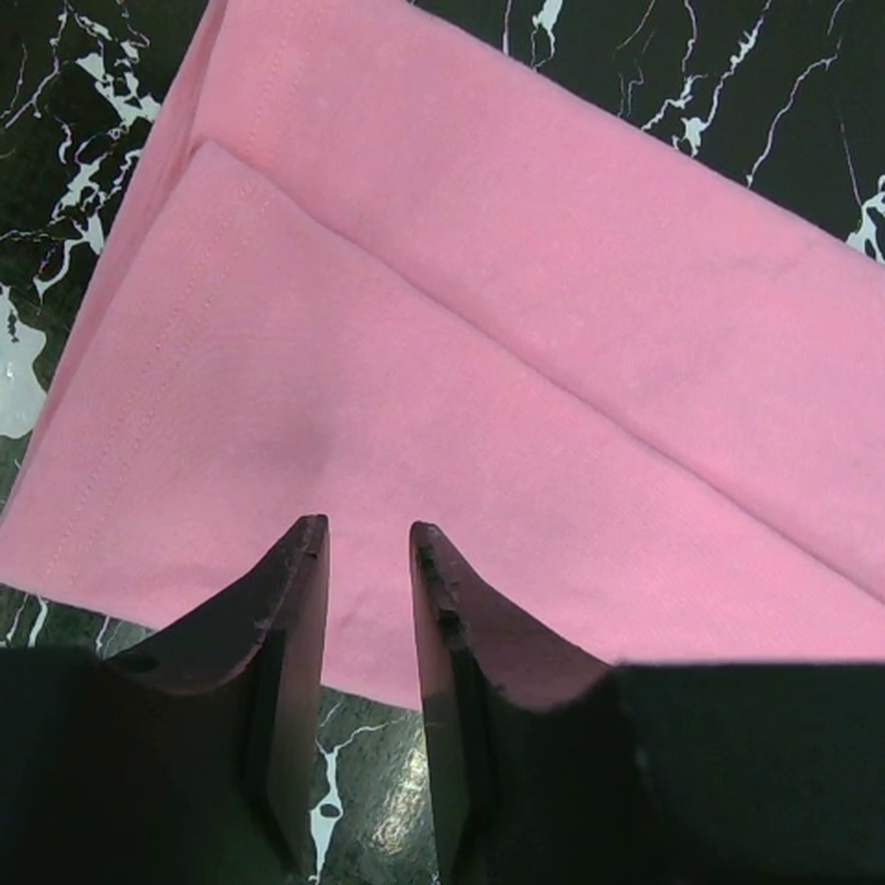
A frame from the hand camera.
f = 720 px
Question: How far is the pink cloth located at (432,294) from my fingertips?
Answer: 9.5 centimetres

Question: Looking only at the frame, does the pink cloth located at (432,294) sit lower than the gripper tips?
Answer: no

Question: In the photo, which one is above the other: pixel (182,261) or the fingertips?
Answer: pixel (182,261)

